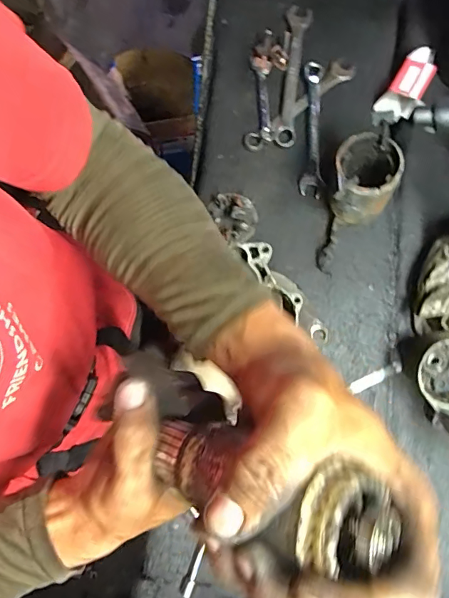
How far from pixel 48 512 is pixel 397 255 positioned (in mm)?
518

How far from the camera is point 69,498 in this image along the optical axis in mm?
295

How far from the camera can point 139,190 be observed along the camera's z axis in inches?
12.12

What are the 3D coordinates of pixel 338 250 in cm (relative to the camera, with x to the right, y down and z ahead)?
(15.6, -6.6, 61.7)

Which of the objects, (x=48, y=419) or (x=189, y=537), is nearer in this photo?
(x=48, y=419)

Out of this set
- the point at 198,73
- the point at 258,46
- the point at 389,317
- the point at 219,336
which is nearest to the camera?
the point at 219,336

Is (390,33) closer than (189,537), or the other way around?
(189,537)

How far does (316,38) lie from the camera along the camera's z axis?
0.68m

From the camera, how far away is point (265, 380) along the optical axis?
20.9 cm

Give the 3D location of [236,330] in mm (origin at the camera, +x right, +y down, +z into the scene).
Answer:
(7, 19, 267)

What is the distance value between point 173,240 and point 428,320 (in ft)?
1.32

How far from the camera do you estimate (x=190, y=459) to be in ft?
0.72

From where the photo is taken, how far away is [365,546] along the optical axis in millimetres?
165

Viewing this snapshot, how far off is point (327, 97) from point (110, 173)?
0.48m

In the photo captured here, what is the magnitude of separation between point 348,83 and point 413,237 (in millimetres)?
253

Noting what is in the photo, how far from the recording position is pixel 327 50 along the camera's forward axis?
677mm

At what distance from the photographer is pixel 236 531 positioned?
0.17m

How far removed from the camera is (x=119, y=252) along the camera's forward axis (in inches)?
12.17

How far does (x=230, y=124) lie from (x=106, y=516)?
567 mm

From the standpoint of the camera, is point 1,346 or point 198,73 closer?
point 1,346

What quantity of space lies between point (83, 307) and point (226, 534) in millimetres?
323

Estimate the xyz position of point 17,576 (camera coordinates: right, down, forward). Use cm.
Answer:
(-13.1, 17.6, 28.5)

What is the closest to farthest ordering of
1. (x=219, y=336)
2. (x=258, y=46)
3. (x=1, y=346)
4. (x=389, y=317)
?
(x=219, y=336) → (x=1, y=346) → (x=389, y=317) → (x=258, y=46)
